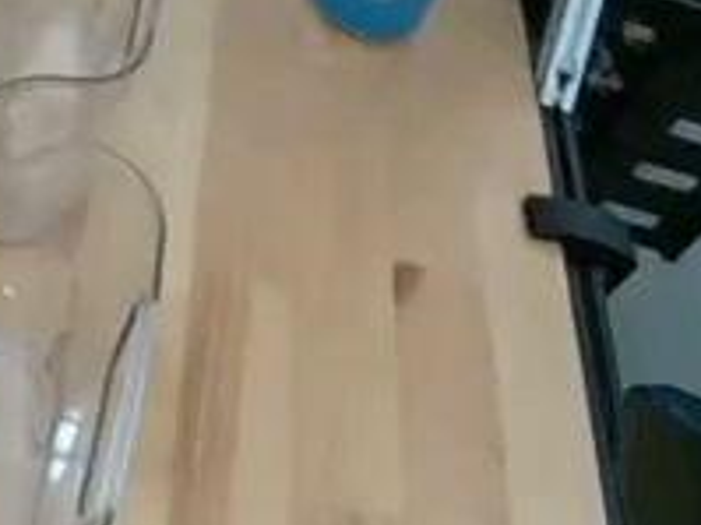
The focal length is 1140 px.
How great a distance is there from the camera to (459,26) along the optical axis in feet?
2.193

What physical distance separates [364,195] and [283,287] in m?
0.079

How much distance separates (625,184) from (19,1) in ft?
1.568

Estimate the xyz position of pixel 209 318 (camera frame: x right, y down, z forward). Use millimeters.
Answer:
(-60, 23, 473)

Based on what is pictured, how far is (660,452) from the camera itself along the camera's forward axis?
0.355 ft

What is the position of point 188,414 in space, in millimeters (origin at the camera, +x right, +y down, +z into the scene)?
(-64, 59, 440)

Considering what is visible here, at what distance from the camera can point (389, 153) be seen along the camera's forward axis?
0.579 meters

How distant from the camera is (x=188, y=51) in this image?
1.862 feet

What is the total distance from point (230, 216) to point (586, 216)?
0.622ft

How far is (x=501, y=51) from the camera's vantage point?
670 mm

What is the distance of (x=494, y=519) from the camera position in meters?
0.469

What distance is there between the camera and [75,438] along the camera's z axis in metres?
0.415

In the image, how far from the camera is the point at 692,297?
199.1 centimetres

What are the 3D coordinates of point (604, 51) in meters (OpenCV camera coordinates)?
(0.164, -0.140, 0.784)

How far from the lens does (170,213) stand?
498 millimetres

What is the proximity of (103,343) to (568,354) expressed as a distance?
21.9 cm
